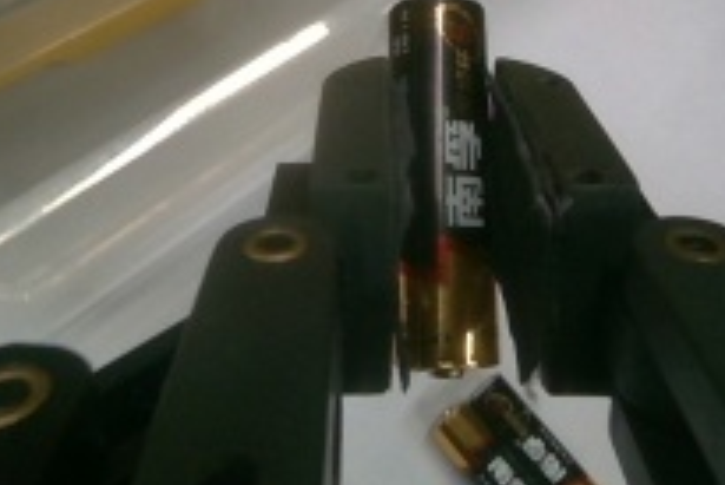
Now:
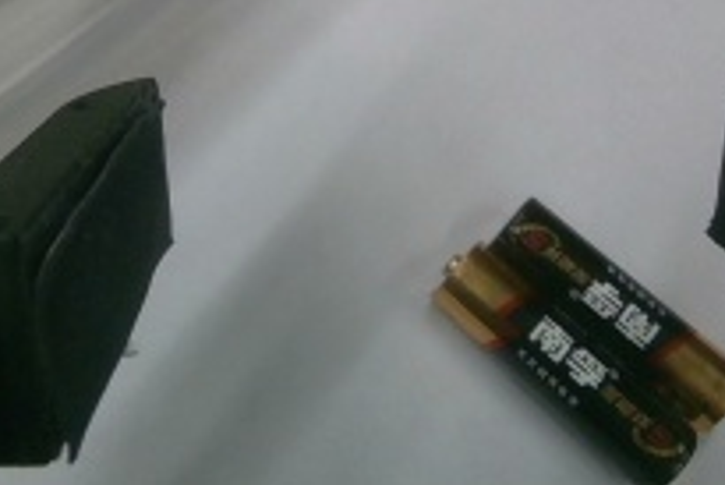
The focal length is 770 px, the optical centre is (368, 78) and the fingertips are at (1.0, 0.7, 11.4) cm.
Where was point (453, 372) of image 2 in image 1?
[436, 484]
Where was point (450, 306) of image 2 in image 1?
[441, 440]
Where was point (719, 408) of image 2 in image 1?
out of view
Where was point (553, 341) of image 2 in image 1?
[501, 472]
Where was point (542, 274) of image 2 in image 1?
[500, 428]
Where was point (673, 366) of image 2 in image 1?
out of view
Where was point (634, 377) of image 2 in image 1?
out of view
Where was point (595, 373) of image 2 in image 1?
out of view
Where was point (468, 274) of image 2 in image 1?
[455, 421]
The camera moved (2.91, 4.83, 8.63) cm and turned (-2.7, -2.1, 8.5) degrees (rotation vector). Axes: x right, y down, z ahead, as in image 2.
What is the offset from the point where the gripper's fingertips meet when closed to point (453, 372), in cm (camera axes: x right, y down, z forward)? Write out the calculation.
Same point in image 1: (436, 484)
Lens distortion: small
Without the rotation = (436, 484) rotated by (2.7, 2.1, -8.5) degrees = (518, 425)
Shift in x = 518 − 453 = 65 px
Pixels from centre = 518 − 368 = 150 px
Depth = (focal length × move right − pixels from centre × move ahead) / shift = (770 × 2.91 − 150 × 8.63) / 65 = (2240.7 − 1294.5) / 65 = 946.2 / 65 = 14.6 cm
Right of the camera = (x − centre x) × depth / focal length = (453 − 368) × 14.6 / 770 = 1.6 cm
Down from the camera = (y − centre y) × depth / focal length = (372 − 78) × 14.6 / 770 = 5.6 cm
Offset = (right, down, depth) − fingertips = (1.6, 5.6, 14.6) − (1.0, 0.7, 11.4) = (0.6, 4.9, 3.2) cm
Between the fingers? no
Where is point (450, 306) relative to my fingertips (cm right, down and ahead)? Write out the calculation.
Same point in image 1: (441, 440)
Lens distortion: small
Without the rotation = (441, 440) rotated by (2.7, 2.1, -8.5) degrees = (517, 382)
Shift in y = 382 − 306 = 76 px
Pixels from centre = 382 − 78 = 304 px
Depth = (focal length × move down − pixels from centre × move ahead) / shift = (770 × 4.83 − 304 × 8.63) / 76 = (3719.1 − 2623.52) / 76 = 1095.58 / 76 = 14.4 cm
Right of the camera = (x − centre x) × depth / focal length = (450 − 368) × 14.4 / 770 = 1.5 cm
Down from the camera = (y − centre y) × depth / focal length = (306 − 78) × 14.4 / 770 = 4.3 cm
Offset = (right, down, depth) − fingertips = (1.5, 4.3, 14.4) − (1.0, 0.7, 11.4) = (0.5, 3.6, 3.0) cm
Between the fingers? no
